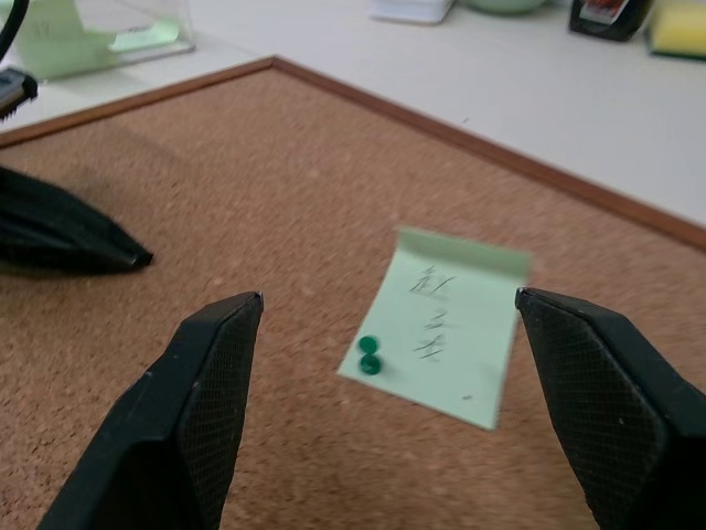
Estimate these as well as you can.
Q1. Looking at this photo, what's the depth of the spot at (344, 369), in centimeters? No need to be exact.
A1. Approximately 14 cm.

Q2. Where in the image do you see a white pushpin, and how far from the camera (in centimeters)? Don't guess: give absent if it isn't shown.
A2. absent

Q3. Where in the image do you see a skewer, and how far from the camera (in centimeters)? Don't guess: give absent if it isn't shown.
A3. absent

Q4. Along the viewing direction, how far away is the green pushpin at (368, 354), in centimeters? No need to be exact. Don't guess: give absent if it isn't shown.
A4. Approximately 14 cm.

